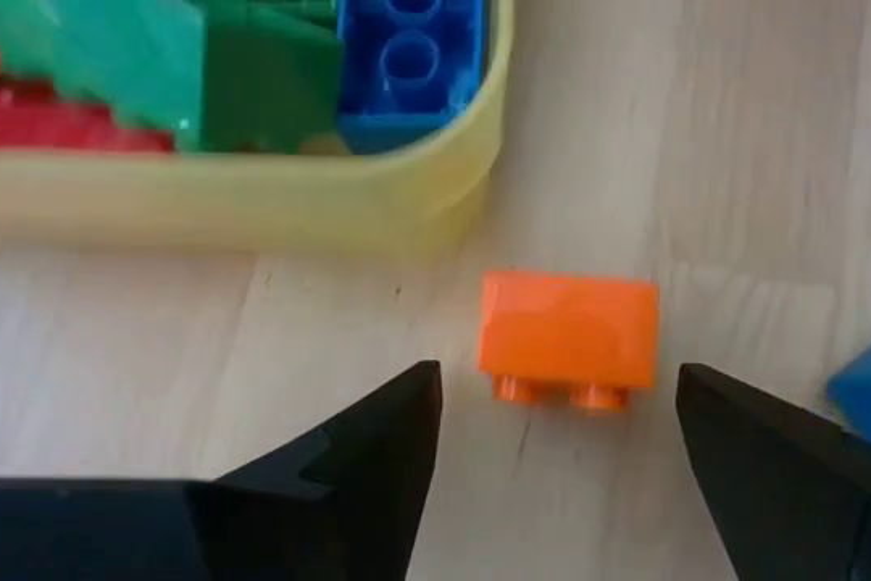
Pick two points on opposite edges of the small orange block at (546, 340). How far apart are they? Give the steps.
Physical size ~ 3.3 cm
Edges: (480, 335), (657, 349)
Size in the image = sqrt((657 - 480)**2 + (349 - 335)**2) = 178 px
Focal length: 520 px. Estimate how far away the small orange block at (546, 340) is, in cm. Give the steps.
Depth = focal length * physical size / size in the image = 520 * 3.3 / 178 = 9.6 cm
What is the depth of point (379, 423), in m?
0.075
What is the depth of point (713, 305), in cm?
12.5
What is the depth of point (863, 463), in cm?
6.4
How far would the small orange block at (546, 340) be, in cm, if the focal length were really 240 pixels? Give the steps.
Depth = focal length * physical size / size in the image = 240 * 3.3 / 178 = 4.4 cm
